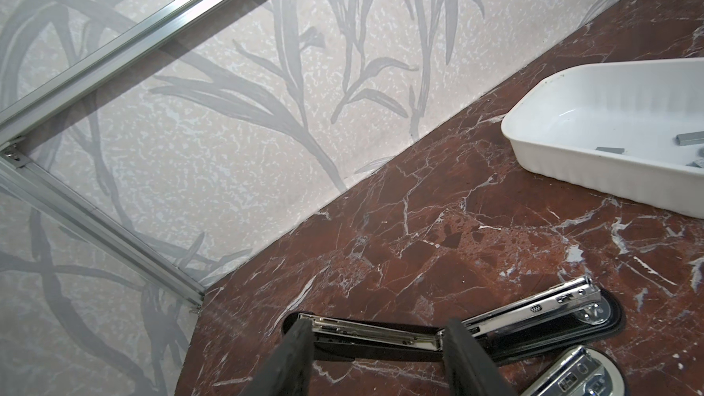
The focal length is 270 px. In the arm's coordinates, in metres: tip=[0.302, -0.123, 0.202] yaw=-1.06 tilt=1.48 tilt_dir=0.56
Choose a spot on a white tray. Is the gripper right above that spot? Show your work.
White tray: pixel (627, 106)
Where the gripper would land: below the image
Gap right in the image: about 0.295 m
Gap up in the image: about 0.292 m
Image right, in the arm's axes = (cos(yaw), sin(yaw)) = (cos(-1.06), sin(-1.06)) = (0.489, -0.872)
Image up, in the arm's axes = (-sin(yaw), cos(yaw)) = (0.872, 0.489)
Move = gap right * image right + gap up * image up = 0.295 * (0.489, -0.872) + 0.292 * (0.872, 0.489) = (0.399, -0.114) m
Goal = tip + move = (0.302, -0.123) + (0.399, -0.114) = (0.701, -0.237) m
Length of the move = sqrt(0.399^2 + (-0.114)^2) = 0.415 m
Lined up (within 0.02 m)? 0.415 >= 0.02, so no
